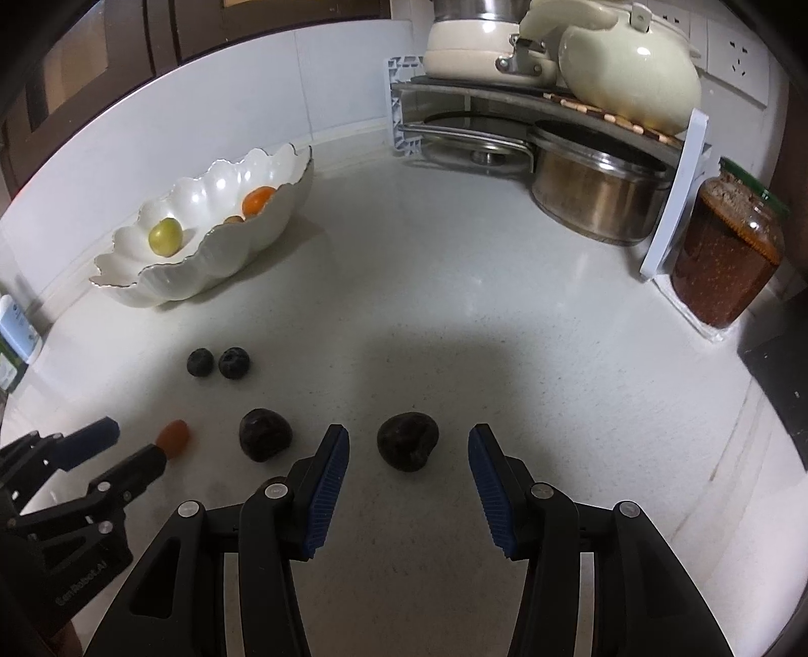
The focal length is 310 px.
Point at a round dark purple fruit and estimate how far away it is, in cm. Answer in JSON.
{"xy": [408, 436], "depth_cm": 13.6}
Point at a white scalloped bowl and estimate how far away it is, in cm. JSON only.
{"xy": [189, 277], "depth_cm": 19.7}
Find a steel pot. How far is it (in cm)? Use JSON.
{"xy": [599, 185], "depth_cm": 22.0}
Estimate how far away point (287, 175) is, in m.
0.31
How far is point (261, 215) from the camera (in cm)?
20.8
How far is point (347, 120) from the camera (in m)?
0.39
